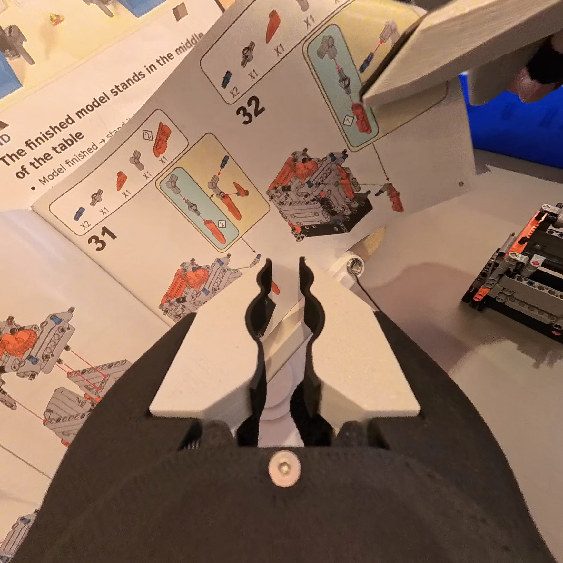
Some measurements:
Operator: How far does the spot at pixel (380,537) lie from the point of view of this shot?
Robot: Approx. 4.0 centimetres
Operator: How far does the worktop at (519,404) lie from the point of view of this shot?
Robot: Approx. 24.3 centimetres
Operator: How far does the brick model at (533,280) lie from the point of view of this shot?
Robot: Approx. 23.3 centimetres
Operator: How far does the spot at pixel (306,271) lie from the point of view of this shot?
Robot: Approx. 12.0 centimetres
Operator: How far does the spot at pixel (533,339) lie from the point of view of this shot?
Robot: Approx. 26.7 centimetres
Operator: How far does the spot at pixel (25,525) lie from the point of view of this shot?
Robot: Approx. 11.5 centimetres
